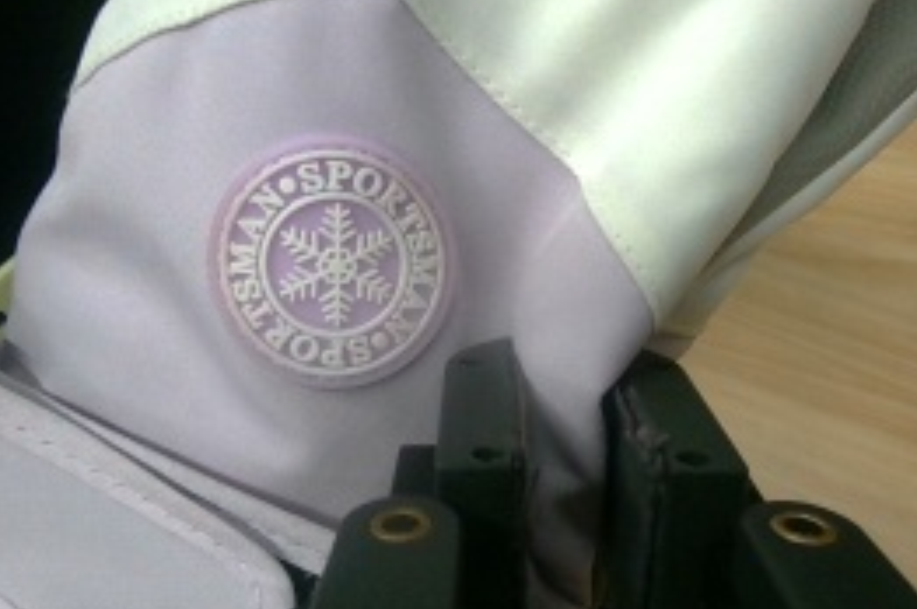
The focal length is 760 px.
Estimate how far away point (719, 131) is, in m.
0.09
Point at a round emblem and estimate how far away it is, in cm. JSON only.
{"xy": [330, 243], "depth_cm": 9.3}
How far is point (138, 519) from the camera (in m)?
0.09
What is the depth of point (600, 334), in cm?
9.3
